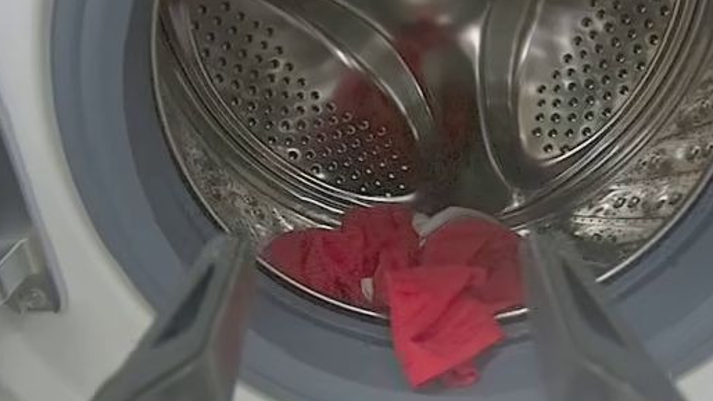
Say the depth of the spot at (181, 75).
a. 104.1 centimetres b. 66.6 centimetres
b. 66.6 centimetres
What's the length of the vector from the clothes located at (419, 285) to the spot at (483, 52)?
a. 11.1 centimetres b. 31.7 centimetres c. 18.8 centimetres d. 6.6 centimetres
b. 31.7 centimetres
The clothes located at (419, 285) — depth?
a. 21.0 centimetres b. 41.6 centimetres
b. 41.6 centimetres
If I drew a straight line from the spot at (699, 229) to the spot at (40, 38), how long would it be?
a. 32.2 centimetres b. 19.9 centimetres
a. 32.2 centimetres
I'd like the distance from the camera to the spot at (447, 300).
a. 66.1 centimetres b. 40.4 centimetres c. 108.2 centimetres d. 177.2 centimetres
b. 40.4 centimetres
camera to the spot at (95, 47) distance pls
a. 51.3 centimetres b. 27.8 centimetres c. 8.1 centimetres d. 15.0 centimetres
b. 27.8 centimetres
Please verify whether the lens is less than 55 centimetres from the spot at (40, 38).
a. Yes b. No
a. Yes
